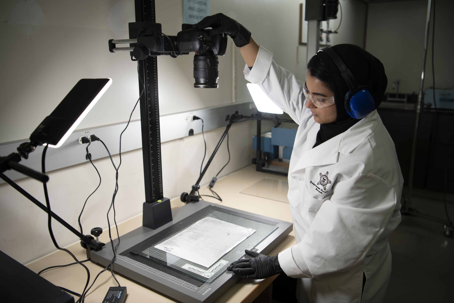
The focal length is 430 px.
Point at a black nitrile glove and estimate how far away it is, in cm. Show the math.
Location: (225, 28)
Opposite edges: (202, 19), (250, 37)
Apparent span = sqrt((250 - 202)**2 + (37 - 19)**2) = 51 px
Physical span ~ 15.4 cm
Distance = focal length * physical span / apparent span = 430 * 15.4 / 51 = 129.8 cm
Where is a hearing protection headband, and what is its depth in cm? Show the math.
Location: (356, 92)
Opposite edges: (326, 46), (367, 114)
Apparent span = sqrt((367 - 326)**2 + (114 - 46)**2) = 79 px
Physical span ~ 19.9 cm
Distance = focal length * physical span / apparent span = 430 * 19.9 / 79 = 108.3 cm
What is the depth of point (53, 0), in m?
1.274
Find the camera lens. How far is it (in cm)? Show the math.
Location: (206, 71)
Opposite edges: (205, 52), (206, 87)
Apparent span = sqrt((206 - 205)**2 + (87 - 52)**2) = 35 px
Physical span ~ 10.2 cm
Distance = focal length * physical span / apparent span = 430 * 10.2 / 35 = 125.3 cm
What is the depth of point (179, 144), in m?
1.805
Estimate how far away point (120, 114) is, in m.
1.523
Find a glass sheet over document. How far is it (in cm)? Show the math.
Location: (223, 259)
Opposite edges: (137, 254), (276, 228)
Apparent span = sqrt((276 - 137)**2 + (254 - 228)**2) = 141 px
Physical span ~ 42.6 cm
Distance = focal length * physical span / apparent span = 430 * 42.6 / 141 = 129.9 cm
